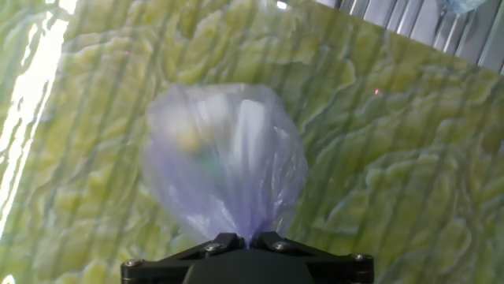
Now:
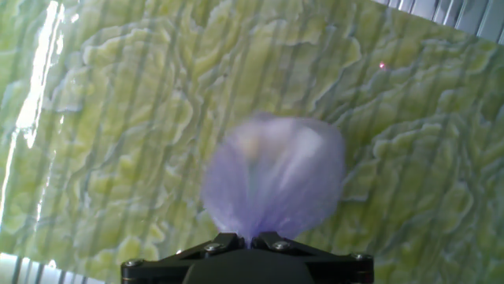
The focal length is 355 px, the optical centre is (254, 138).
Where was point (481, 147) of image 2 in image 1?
[481, 183]
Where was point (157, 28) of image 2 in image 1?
[139, 37]
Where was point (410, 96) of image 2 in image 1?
[407, 124]
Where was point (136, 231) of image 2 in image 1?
[103, 254]
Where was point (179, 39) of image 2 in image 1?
[163, 50]
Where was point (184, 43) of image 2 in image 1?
[168, 55]
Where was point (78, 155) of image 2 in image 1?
[44, 168]
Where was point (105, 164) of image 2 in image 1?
[73, 180]
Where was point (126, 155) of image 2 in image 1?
[96, 171]
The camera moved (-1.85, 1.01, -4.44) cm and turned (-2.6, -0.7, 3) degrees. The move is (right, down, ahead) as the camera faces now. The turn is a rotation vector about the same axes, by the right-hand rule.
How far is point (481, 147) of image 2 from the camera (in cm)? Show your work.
In image 1: (481, 183)
Lens distortion: small
Without the rotation = (481, 183) rotated by (2.6, 0.7, -3) degrees = (488, 155)
Shift in y = 155 - 147 = 8 px, too small to triangulate
Depth by eye ≈ 61.9 cm
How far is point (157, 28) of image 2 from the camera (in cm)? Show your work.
In image 1: (139, 37)
Lens distortion: small
Without the rotation = (139, 37) rotated by (2.6, 0.7, -3) degrees = (137, 26)
Shift in x = 137 - 157 = -20 px
Pixels from centre = 137 - 254 = -117 px
Depth = (focal length * move right - pixels from centre * move ahead) / shift = (355 * (-1.85) - (-117) * (-4.44)) / (-20) = (-656.75 - 519.48) / (-20) = -1176.23 / (-20) = 58.8 cm
